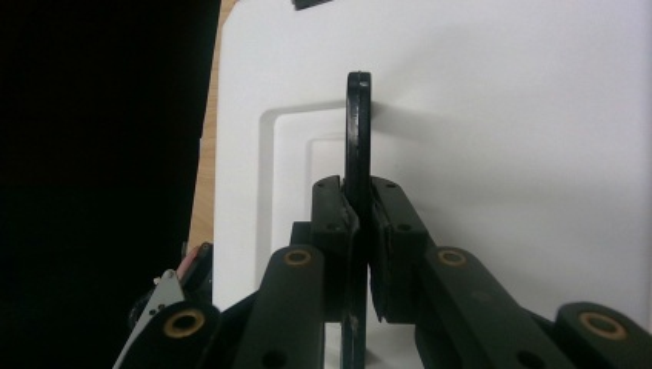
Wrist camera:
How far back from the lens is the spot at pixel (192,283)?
Looks like 29.4 cm.
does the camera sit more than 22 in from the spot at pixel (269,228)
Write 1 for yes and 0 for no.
0
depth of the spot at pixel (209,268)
30.5 cm from the camera.
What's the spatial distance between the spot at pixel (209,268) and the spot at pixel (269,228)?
About 9.5 cm, straight-line.
